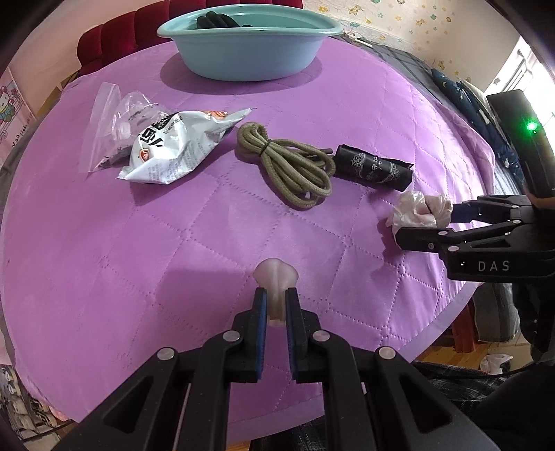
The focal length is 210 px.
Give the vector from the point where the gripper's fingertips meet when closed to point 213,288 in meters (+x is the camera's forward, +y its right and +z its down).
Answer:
(0.021, -0.045, 0.002)

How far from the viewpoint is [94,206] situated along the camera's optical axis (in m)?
0.158

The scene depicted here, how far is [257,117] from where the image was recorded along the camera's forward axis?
21.1 centimetres

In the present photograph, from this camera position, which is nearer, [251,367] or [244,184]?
[251,367]

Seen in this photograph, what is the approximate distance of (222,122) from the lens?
15.4cm

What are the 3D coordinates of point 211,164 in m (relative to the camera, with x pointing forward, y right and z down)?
(0.186, -0.058, -0.070)

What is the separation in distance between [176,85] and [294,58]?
0.170 metres

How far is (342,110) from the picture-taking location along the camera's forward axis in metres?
0.228

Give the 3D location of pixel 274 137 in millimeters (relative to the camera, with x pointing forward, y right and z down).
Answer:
(202, 1, -106)

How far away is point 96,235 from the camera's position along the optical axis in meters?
0.151

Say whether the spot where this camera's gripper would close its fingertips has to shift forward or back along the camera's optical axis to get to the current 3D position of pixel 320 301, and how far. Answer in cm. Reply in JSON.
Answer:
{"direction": "forward", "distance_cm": 2.6}

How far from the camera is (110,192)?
165 millimetres

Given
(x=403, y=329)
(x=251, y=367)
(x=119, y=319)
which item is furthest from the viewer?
(x=403, y=329)

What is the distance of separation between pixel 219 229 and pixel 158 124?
109mm

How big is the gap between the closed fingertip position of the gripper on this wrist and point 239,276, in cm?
3.8

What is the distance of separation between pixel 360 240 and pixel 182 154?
0.169 meters

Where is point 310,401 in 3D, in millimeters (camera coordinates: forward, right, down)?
(129, 28, 125)

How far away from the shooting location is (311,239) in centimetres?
17.2

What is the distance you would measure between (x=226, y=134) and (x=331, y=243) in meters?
0.132

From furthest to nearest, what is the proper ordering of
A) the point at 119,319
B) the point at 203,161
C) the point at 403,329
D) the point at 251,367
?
the point at 203,161, the point at 403,329, the point at 119,319, the point at 251,367

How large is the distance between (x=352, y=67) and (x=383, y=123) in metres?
0.177

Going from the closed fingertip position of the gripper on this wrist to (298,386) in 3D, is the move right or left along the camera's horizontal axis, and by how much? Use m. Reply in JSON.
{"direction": "right", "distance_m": 0.019}

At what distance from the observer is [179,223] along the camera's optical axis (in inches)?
6.49

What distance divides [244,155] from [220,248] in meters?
0.093

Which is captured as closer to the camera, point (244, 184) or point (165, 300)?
point (165, 300)

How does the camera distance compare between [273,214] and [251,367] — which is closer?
[251,367]

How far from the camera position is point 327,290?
159 millimetres
